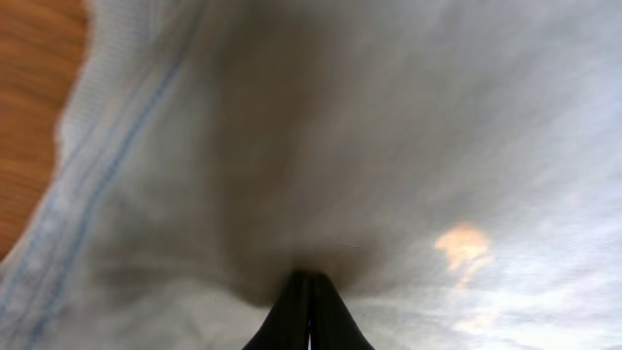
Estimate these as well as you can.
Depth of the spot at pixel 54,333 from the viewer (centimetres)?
Around 10.0 cm
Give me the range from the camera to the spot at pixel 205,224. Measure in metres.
Around 0.088 m
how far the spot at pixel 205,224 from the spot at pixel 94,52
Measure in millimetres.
Around 50 mm
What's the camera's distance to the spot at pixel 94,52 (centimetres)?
Around 7.3 cm
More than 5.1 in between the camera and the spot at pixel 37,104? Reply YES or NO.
NO
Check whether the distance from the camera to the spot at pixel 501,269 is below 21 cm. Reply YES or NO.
YES
